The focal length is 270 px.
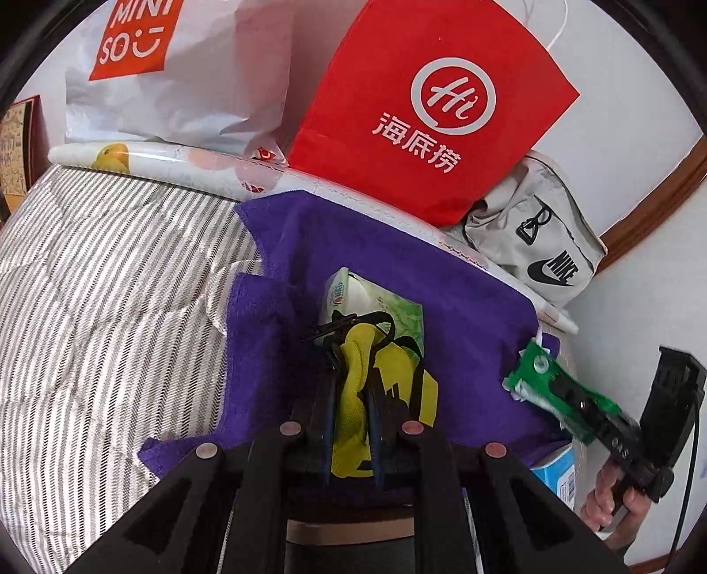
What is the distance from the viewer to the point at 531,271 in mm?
337

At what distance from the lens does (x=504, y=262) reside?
13.05 inches

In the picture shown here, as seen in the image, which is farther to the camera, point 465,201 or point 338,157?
point 465,201

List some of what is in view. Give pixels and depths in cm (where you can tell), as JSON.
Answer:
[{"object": "rolled poster", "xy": [176, 168], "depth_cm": 16.5}, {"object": "white Miniso bag", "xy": [176, 66]}, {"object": "green packet", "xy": [548, 389], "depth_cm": 19.8}, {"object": "purple towel", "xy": [464, 300], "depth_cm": 27.7}, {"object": "green tissue pack", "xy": [375, 304]}]

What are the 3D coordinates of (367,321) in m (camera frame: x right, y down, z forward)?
(0.009, 0.008, 0.138)

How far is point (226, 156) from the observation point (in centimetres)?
18.2

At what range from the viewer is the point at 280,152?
0.821 ft

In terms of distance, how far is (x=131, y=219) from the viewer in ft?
0.502

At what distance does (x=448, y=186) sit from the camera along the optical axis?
27.2cm

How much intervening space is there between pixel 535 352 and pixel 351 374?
0.716ft

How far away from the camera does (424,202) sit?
0.293 meters

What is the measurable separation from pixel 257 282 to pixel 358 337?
59 millimetres

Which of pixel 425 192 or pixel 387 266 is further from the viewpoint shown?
pixel 425 192

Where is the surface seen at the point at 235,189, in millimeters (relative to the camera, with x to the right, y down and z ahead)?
(-90, -93, 187)

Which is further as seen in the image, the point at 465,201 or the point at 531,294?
the point at 531,294

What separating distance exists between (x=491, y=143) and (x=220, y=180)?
0.262 m

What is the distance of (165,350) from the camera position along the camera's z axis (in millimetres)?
134

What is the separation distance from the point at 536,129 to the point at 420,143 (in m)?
0.136
